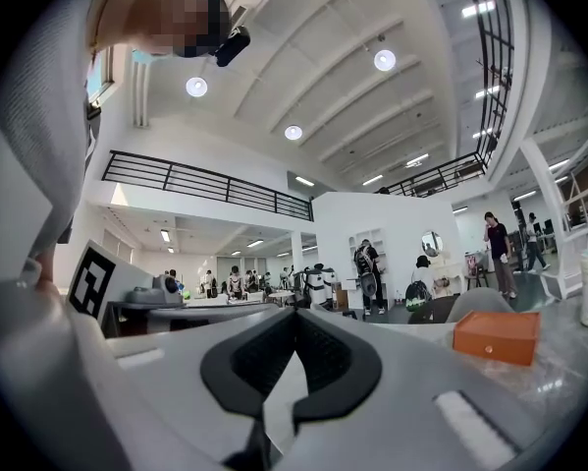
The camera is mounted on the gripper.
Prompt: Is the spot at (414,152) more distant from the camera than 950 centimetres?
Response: No

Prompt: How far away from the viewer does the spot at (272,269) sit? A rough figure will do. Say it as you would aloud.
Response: Seven hundred eighty-two centimetres

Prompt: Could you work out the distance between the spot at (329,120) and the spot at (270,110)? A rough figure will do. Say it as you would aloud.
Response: Two hundred eleven centimetres

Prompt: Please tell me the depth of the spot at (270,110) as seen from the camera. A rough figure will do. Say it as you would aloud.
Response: Four hundred five centimetres

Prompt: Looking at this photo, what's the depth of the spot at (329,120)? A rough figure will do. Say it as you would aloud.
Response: Four hundred fifty-three centimetres

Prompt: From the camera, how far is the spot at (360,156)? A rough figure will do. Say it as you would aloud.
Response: Six hundred seven centimetres

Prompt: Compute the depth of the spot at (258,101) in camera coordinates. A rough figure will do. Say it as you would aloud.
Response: Three hundred seventy centimetres

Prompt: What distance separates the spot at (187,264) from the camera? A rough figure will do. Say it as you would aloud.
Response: Five hundred eighty-eight centimetres

